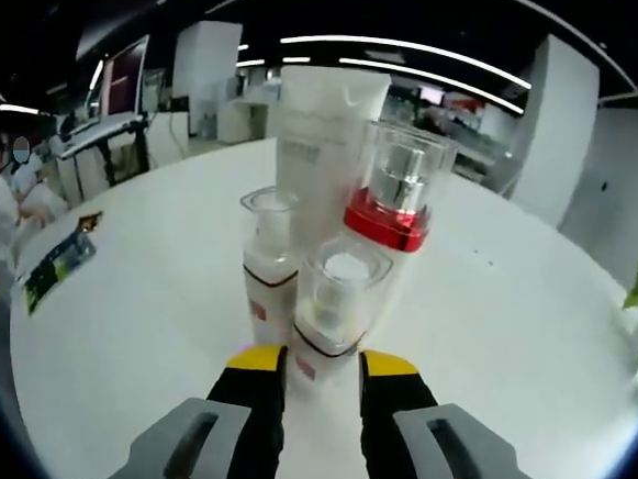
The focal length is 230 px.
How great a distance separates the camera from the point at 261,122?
311.4 centimetres

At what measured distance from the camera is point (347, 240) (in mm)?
100

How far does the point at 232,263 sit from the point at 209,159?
1.326 feet

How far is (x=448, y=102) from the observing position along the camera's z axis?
3331 millimetres

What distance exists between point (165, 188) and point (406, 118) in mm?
3126

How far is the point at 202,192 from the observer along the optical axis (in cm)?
36.8

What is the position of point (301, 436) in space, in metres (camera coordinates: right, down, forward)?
(-0.012, 0.131, 0.113)

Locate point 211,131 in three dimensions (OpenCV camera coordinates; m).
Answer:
(-1.842, -1.853, 3.365)

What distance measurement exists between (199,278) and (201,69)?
14.178ft

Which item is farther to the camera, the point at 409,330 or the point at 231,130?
the point at 231,130

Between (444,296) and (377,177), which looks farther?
(444,296)

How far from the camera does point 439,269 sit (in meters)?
0.276

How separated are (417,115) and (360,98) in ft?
10.471

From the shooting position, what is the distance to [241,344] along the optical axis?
0.544ft

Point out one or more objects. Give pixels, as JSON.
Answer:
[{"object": "white table", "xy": [122, 331]}]

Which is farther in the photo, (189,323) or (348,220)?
(189,323)

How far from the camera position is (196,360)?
145 millimetres

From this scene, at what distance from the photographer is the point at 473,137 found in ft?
8.250
